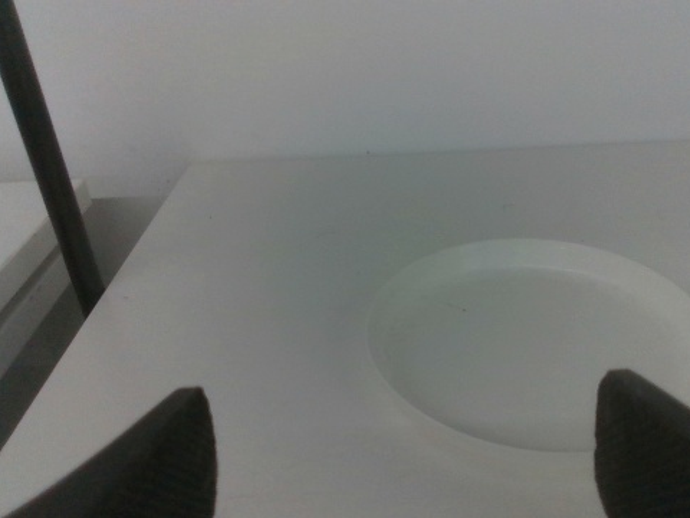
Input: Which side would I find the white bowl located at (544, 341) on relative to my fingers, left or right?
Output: right
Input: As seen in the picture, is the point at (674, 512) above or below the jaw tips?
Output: below
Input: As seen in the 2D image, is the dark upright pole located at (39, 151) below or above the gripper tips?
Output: above
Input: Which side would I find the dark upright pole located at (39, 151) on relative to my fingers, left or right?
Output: left
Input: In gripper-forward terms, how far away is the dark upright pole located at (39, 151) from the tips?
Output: approx. 286 millimeters
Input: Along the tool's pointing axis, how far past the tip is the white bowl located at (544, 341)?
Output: approx. 235 millimeters
